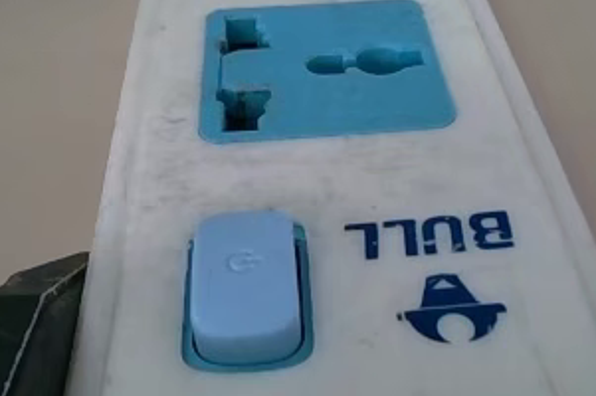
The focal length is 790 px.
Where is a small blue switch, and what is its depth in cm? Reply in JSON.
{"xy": [242, 274], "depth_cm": 7.6}
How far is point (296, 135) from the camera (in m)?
0.095
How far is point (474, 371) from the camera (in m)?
0.069
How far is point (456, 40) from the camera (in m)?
0.110
